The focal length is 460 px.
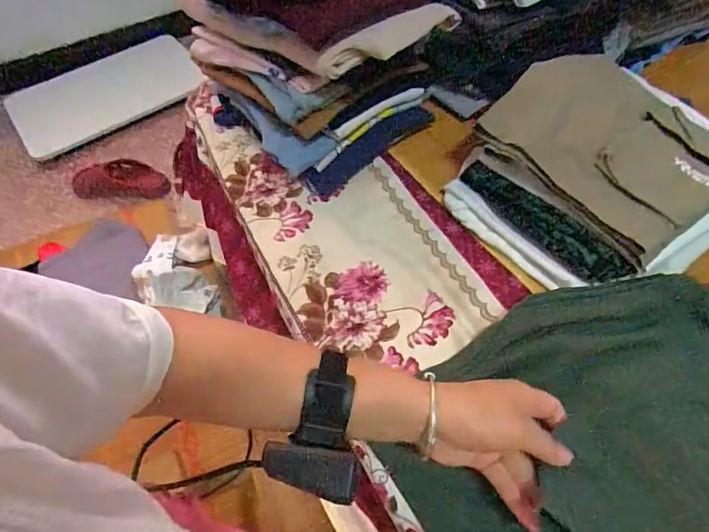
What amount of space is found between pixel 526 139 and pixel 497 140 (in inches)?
1.24

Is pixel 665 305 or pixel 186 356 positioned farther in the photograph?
pixel 665 305

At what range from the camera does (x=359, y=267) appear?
543 millimetres

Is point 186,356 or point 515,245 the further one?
point 515,245

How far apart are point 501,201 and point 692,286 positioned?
20.7cm

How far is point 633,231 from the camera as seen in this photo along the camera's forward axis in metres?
0.444

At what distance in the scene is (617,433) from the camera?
1.386 ft

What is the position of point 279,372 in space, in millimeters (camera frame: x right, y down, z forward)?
(-56, 79, 352)

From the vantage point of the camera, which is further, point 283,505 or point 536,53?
point 283,505

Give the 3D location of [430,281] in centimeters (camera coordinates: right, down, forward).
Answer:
(8.7, 1.6, 52.9)

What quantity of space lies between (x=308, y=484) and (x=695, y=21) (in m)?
0.868

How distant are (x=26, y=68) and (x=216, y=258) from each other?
952mm

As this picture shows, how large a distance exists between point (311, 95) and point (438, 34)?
18.8 cm

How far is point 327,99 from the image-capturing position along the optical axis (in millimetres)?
531

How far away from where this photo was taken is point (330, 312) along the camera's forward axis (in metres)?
0.513

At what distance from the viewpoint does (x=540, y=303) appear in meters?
0.465

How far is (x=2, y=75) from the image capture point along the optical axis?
1.398 m

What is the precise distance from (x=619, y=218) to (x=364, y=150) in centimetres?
31.2

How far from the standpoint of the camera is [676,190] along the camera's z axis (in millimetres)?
452

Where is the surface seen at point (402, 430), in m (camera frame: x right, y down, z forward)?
(0.035, 0.122, 0.351)

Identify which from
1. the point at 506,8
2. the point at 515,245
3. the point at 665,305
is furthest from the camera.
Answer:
the point at 506,8

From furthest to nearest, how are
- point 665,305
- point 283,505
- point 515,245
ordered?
point 283,505 > point 515,245 > point 665,305

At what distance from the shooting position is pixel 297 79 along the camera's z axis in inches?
20.57
